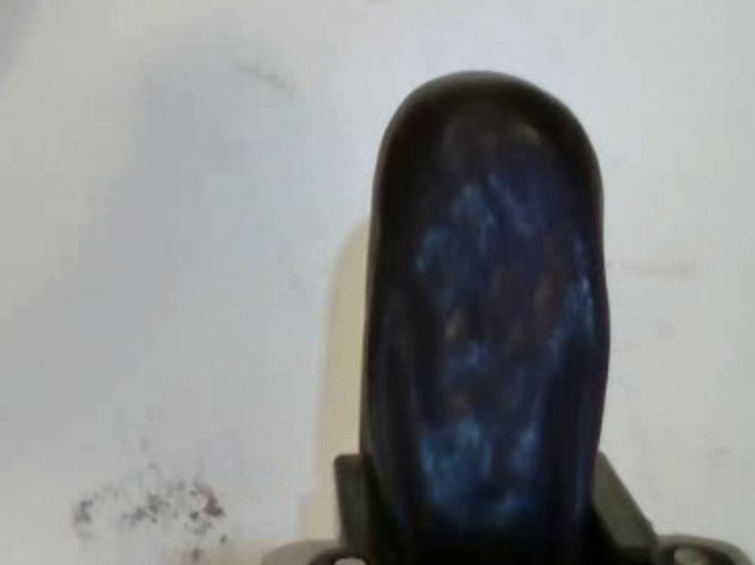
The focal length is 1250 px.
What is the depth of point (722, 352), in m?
0.278
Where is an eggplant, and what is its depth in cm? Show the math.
Pixel: (491, 307)
Opposite edges: (362, 389), (602, 401)
Apparent span = sqrt((602 - 362)**2 + (401 - 389)**2) = 240 px
Real span ~ 3.1 cm
Depth = focal length * real span / apparent span = 1250 * 3.1 / 240 = 16.1 cm
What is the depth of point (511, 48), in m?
0.285
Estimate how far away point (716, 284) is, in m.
0.279
